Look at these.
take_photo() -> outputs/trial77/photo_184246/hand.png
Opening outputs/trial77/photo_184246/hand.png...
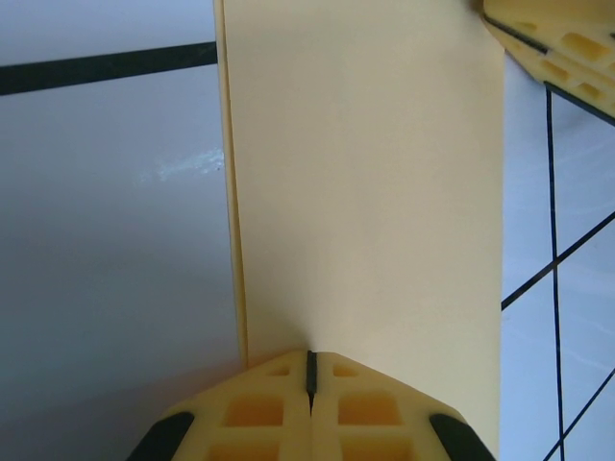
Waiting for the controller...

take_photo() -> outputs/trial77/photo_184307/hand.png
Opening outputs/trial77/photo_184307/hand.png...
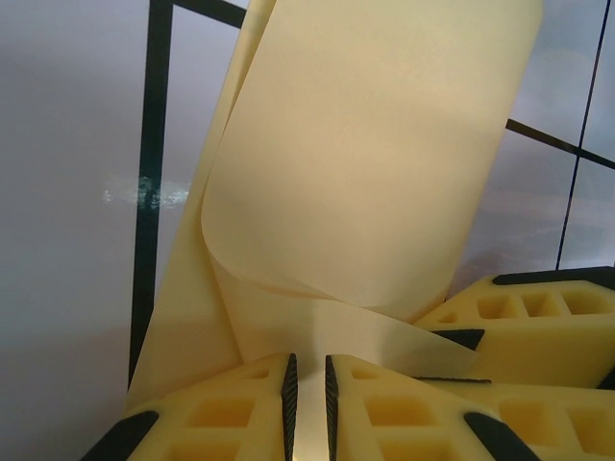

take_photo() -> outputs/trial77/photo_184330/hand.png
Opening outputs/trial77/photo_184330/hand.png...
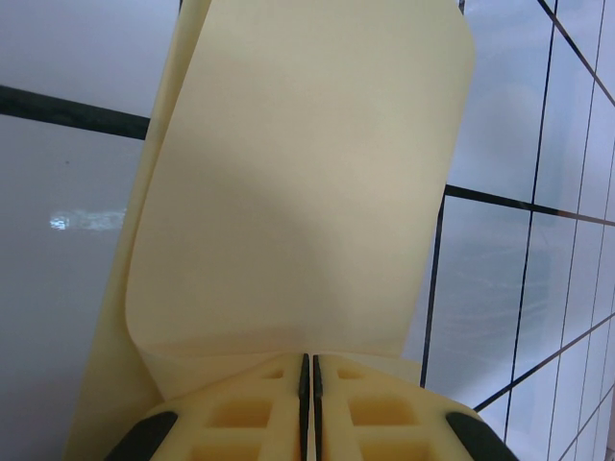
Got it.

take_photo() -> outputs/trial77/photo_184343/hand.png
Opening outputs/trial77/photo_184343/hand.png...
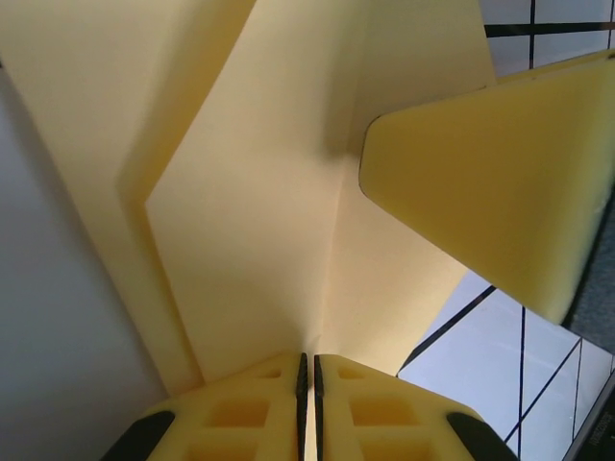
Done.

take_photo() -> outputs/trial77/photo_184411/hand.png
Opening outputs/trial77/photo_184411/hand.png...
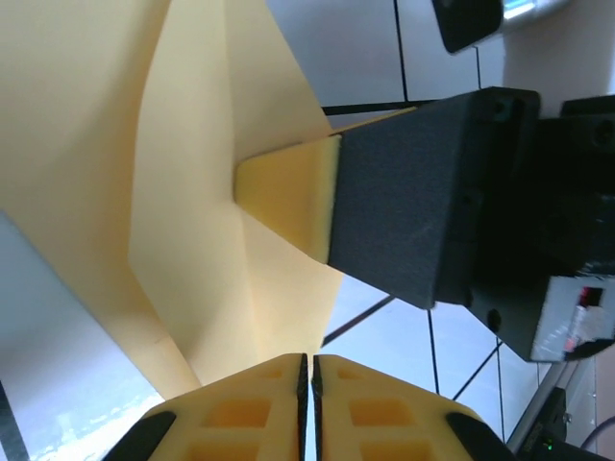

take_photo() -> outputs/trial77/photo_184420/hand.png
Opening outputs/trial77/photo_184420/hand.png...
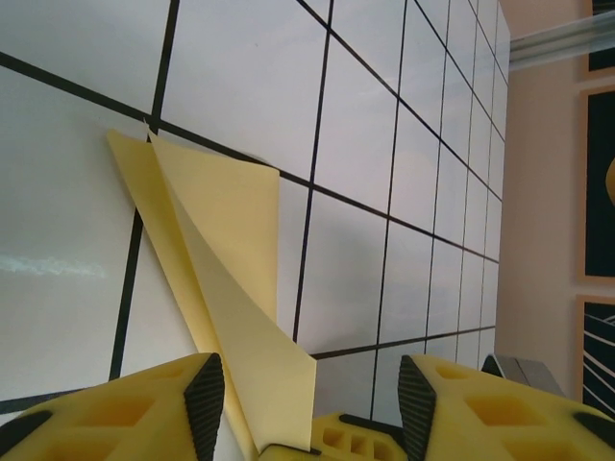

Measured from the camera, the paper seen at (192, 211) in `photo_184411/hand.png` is 12.6 centimeters away.
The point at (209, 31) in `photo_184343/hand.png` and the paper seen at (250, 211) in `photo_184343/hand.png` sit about 3.4 centimeters from each other.
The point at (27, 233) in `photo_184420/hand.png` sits 11.4 centimeters from the camera.
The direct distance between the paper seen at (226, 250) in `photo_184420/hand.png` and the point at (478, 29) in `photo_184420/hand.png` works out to 49.7 centimeters.
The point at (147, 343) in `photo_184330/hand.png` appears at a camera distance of 7.0 centimeters.
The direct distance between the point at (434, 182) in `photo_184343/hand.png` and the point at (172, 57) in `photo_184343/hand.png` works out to 4.9 centimeters.
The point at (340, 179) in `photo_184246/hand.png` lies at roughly 9.3 centimeters from the camera.
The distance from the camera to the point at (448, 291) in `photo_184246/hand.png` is 12.3 centimeters.
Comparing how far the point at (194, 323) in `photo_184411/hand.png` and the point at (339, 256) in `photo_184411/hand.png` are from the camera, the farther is the point at (194, 323) in `photo_184411/hand.png`.
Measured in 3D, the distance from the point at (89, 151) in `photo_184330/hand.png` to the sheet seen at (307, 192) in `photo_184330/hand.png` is 4.8 centimeters.
